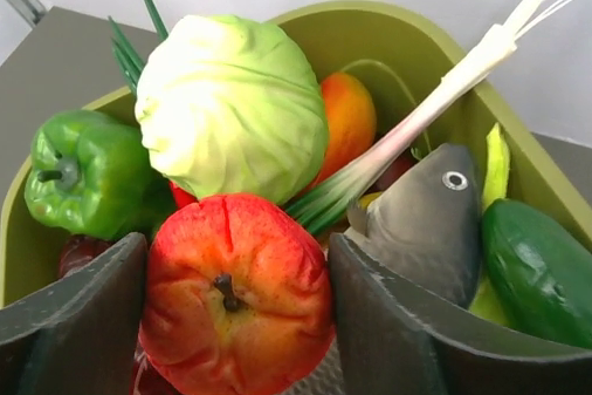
Query: how far ahead of the gripper tips is the green pepper at (93, 183) along its axis
Result: The remaining forward travel before the fingers are even with the green pepper at (93, 183) is 0.077 m.
Query: How far does the pale green cabbage sit to either side of the jaws?
Result: The side offset from the fingertips to the pale green cabbage works out to 0.004 m left.
Query: Forward distance along the approach axis, fingertips to the grey fish at (420, 227)?
Result: The along-axis distance from the fingertips to the grey fish at (420, 227) works out to 0.021 m.
Query: For alignment with the grey fish at (420, 227), what lateral step should the arm take?
Result: Measured sideways from the fingers, the position of the grey fish at (420, 227) is 0.071 m right.
